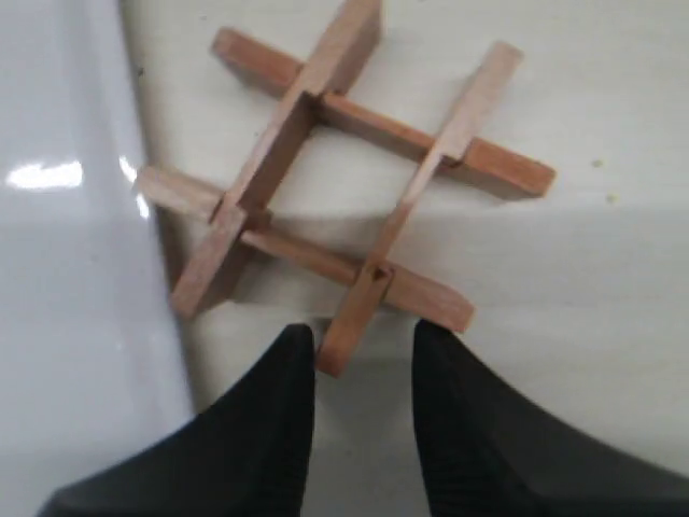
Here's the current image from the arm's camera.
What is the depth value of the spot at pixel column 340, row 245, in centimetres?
13.3 centimetres.
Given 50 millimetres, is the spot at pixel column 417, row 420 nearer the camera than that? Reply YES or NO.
NO.
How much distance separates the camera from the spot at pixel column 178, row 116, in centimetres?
13.4 centimetres.
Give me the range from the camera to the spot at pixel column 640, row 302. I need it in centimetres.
13.0 centimetres.
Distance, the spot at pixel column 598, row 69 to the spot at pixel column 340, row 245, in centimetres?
7.5 centimetres.
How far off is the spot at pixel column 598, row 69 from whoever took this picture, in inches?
5.1 inches.
